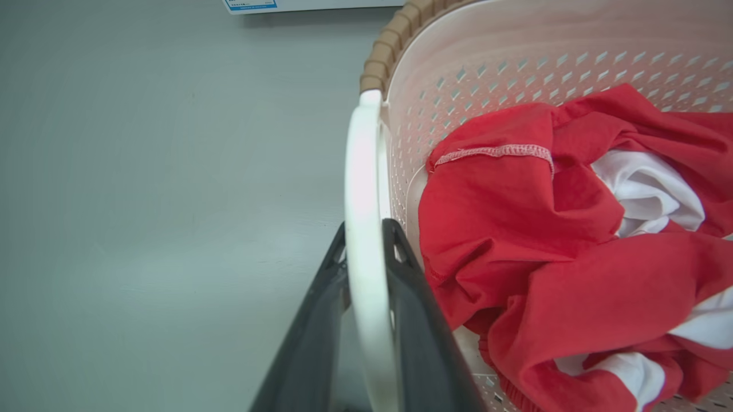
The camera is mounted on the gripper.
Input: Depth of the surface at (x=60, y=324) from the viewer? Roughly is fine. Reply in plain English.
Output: The surface at (x=60, y=324) appears at a camera distance of 24 cm.
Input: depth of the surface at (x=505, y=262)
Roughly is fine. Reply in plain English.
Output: Relative to the camera, the surface at (x=505, y=262) sits at a depth of 16 cm.
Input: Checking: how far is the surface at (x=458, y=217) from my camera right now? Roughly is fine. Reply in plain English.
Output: In this image, the depth of the surface at (x=458, y=217) is roughly 17 cm.
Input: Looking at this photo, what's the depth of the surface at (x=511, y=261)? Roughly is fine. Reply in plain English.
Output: From the viewpoint of this photo, the surface at (x=511, y=261) is 16 cm away.
